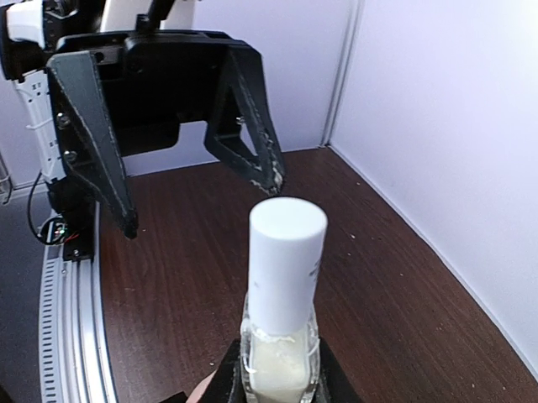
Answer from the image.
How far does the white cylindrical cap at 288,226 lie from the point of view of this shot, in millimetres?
55 millimetres
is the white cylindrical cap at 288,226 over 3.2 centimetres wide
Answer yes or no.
no
